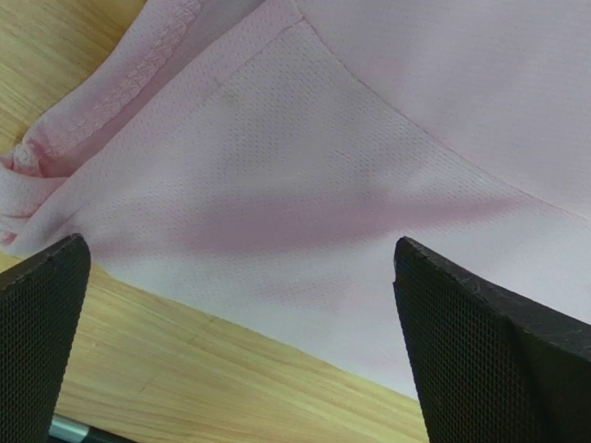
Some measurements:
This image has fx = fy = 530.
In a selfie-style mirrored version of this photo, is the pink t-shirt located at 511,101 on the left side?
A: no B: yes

B

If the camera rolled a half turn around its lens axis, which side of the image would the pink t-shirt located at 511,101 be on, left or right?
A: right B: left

B

